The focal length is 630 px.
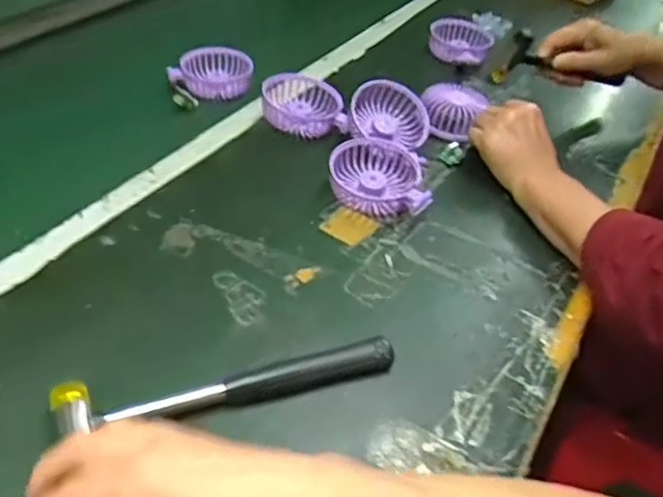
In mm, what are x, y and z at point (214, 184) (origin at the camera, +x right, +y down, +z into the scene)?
(-116, -63, 623)

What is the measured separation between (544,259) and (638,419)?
0.231 m

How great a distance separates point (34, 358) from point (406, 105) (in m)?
0.464

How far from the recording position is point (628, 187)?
74.7cm

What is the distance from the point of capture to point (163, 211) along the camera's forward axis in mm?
584

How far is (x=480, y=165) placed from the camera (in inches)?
27.48

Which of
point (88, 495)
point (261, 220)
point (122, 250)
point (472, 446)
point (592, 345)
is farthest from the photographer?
point (592, 345)

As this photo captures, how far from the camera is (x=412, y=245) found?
0.598 m

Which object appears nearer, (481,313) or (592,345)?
(481,313)

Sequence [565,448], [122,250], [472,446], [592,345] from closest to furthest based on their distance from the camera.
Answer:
[472,446]
[122,250]
[592,345]
[565,448]

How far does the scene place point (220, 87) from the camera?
797mm

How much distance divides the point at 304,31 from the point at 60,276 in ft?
2.745

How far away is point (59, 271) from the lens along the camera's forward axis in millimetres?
512

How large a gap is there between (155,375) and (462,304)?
268 mm

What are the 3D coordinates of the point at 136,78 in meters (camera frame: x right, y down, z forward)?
(-0.289, -0.252, 0.933)

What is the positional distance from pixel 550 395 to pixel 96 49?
0.832m

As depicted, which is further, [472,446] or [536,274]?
[536,274]

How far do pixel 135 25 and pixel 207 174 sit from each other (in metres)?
0.534

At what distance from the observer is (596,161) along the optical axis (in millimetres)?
730

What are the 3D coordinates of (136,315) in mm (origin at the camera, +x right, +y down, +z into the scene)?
(-153, 52, 492)

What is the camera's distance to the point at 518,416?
47.2 cm

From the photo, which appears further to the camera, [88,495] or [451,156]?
[451,156]

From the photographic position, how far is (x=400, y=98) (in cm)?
71.0
